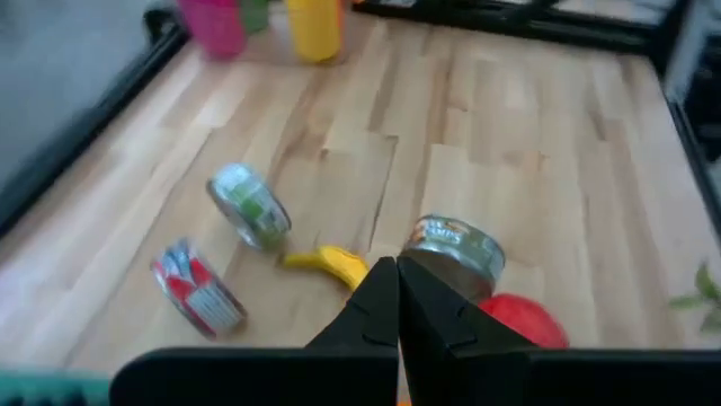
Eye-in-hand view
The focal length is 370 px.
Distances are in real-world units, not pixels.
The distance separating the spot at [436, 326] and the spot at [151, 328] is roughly 13.2 inches.
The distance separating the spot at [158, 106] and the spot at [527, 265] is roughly 19.4 inches.
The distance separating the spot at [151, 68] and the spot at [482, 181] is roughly 18.9 inches.
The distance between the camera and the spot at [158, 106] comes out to 19.0 inches.
